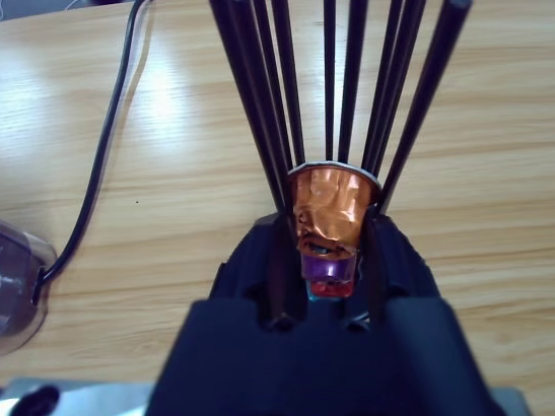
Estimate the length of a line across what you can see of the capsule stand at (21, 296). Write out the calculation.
Real size ≈ 8.1 cm
Edge pixels: (21, 231), (21, 345)
Size in pixels = 345 - 231 = 114 px
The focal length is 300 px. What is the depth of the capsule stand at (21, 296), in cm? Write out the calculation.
Depth = focal length · real size / size in pixels = 300 · 8.1 / 114 = 21.3 cm
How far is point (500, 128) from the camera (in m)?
0.289
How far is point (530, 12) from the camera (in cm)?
35.6
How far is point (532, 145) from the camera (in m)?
0.281
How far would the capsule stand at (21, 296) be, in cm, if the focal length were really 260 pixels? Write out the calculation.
Depth = focal length · real size / size in pixels = 260 · 8.1 / 114 = 18.5 cm
